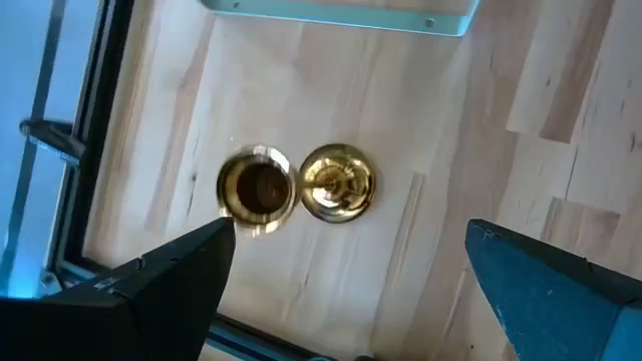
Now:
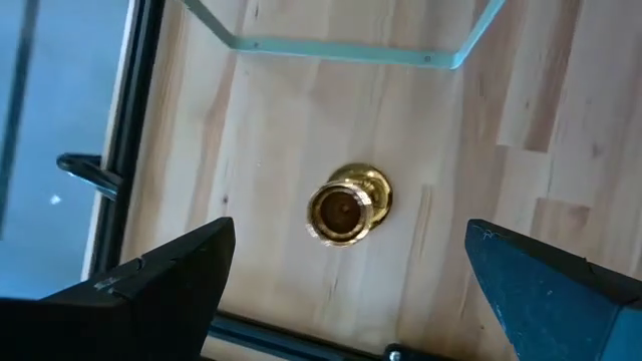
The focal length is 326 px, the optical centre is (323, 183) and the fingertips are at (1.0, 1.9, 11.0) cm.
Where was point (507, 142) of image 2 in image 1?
[519, 128]
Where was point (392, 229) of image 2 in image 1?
[373, 222]
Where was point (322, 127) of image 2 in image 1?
[302, 102]
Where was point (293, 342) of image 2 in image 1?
[253, 341]
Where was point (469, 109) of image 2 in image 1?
[476, 86]
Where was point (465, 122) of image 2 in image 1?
[470, 101]
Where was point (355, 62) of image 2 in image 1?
[344, 27]
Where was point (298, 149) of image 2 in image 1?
[274, 125]
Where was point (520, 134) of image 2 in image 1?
[536, 119]
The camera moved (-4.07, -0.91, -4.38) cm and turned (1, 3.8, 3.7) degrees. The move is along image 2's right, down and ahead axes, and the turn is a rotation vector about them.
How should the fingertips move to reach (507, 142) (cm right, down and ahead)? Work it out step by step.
Match in image 1: (519, 128)
Lens distortion: small
Without the rotation = (519, 128) rotated by (-1, -3.8, -3.7) degrees = (487, 124)
Parallax in x = 487 - 507 = -20 px
Pixels from centre = 487 - 323 = 164 px
Depth = (focal length * move right - pixels from centre * move ahead) / parallax = (326 * (-4.07) - 164 * (-4.38)) / (-20) = (-1326.82 - (-718.32)) / (-20) = -608.5 / (-20) = 30.4 cm
Right of the camera = (x - centre x) * depth / focal length = (507 - 323) * 30.4 / 326 = 17.2 cm
Down from the camera = (y - centre y) * depth / focal length = (142 - 183) * 30.4 / 326 = -3.8 cm
From the fingertips = (right, down, depth) - fingertips = (17.2, -3.8, 30.4) - (1.0, 1.9, 11.0) = (16.2, -5.7, 19.4) cm
Between the fingers? no
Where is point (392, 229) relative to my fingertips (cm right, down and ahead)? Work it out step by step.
Match in image 1: (373, 222)
Lens distortion: small
Without the rotation = (373, 222) rotated by (-1, -3.8, -3.7) degrees = (354, 225)
Parallax in x = 354 - 392 = -38 px
Pixels from centre = 354 - 323 = 31 px
Depth = (focal length * move right - pixels from centre * move ahead) / parallax = (326 * (-4.07) - 31 * (-4.38)) / (-38) = (-1326.82 - (-135.78)) / (-38) = -1191.04 / (-38) = 31.3 cm
Right of the camera = (x - centre x) * depth / focal length = (392 - 323) * 31.3 / 326 = 6.6 cm
Down from the camera = (y - centre y) * depth / focal length = (229 - 183) * 31.3 / 326 = 4.4 cm
From the fingertips = (right, down, depth) - fingertips = (6.6, 4.4, 31.3) - (1.0, 1.9, 11.0) = (5.6, 2.5, 20.3) cm
Between the fingers? no
